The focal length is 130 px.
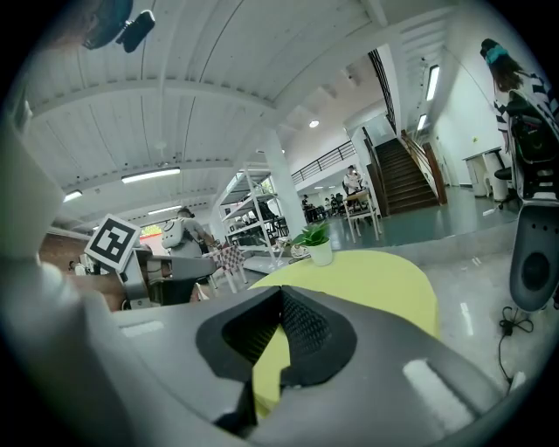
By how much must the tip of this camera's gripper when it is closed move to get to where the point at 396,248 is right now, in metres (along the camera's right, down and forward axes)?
(1.258, 0.237, 1.046)

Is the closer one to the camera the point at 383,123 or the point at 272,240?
the point at 272,240

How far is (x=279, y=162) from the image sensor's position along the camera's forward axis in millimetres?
2069

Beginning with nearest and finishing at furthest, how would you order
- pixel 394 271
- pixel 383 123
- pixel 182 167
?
pixel 394 271 < pixel 182 167 < pixel 383 123

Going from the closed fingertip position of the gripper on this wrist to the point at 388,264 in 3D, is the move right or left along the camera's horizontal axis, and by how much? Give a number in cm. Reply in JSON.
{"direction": "right", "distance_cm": 33.6}

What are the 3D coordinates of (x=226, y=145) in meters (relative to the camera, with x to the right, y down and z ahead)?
(-1.175, -1.653, 2.497)

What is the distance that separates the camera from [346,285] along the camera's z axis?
1.115ft

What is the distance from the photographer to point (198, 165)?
2.617m

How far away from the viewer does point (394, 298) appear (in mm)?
210

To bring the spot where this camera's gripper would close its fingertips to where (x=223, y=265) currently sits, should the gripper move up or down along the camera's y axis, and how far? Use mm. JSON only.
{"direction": "down", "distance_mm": 574}

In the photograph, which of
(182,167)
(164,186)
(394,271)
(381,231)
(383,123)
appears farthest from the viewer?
(383,123)

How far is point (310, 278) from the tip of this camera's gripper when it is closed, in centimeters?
40.3

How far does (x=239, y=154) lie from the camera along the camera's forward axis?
2831mm

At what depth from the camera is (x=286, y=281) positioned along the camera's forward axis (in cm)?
50.0

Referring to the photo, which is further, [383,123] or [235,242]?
[383,123]

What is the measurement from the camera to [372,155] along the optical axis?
10.936ft

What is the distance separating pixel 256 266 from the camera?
2.622 metres

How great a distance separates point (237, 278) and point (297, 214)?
184.8cm

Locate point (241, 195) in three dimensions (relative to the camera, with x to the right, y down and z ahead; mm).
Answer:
(-985, -643, 3169)

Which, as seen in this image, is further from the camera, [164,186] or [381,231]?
[164,186]

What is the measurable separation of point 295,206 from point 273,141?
46.63 inches

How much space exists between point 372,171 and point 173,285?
3365mm

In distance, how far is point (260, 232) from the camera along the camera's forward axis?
2.431 metres

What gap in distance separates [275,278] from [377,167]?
449.1 cm

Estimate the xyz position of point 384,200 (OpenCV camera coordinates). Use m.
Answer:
(2.290, -0.474, 2.458)

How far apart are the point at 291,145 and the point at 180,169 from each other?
6.429m

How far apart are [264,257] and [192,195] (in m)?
3.398
